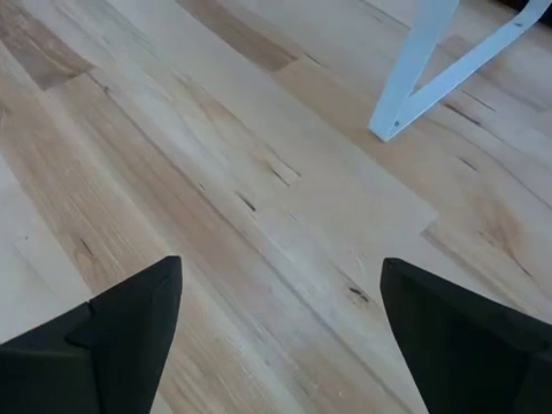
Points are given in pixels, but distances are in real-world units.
[request] So how far is pixel (222, 382) from pixel (493, 120)?
[reply] 244 mm
[request] Do you think pixel (493, 120) or pixel (170, 309) is closer to the camera?
[reply] pixel (170, 309)
[request] How far is pixel (56, 322) from pixel (223, 389)?
[reply] 116 mm
[request] Please determine how far apart pixel (25, 189) and pixel (170, 309) are.
[reply] 164 mm
[request] depth from camera for pixel (25, 189)
[reply] 202 mm
